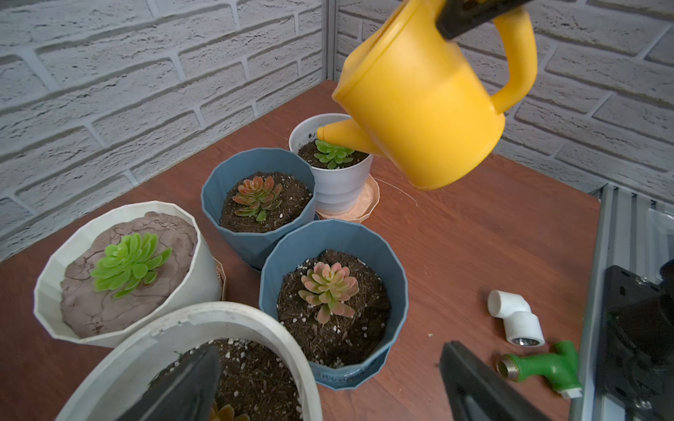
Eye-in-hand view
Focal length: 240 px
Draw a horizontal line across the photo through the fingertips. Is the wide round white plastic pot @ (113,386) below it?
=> yes
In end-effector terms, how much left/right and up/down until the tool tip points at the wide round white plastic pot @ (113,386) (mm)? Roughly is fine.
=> 156 mm to the left / 88 mm down
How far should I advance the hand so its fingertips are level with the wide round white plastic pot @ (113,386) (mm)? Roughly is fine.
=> 36 mm
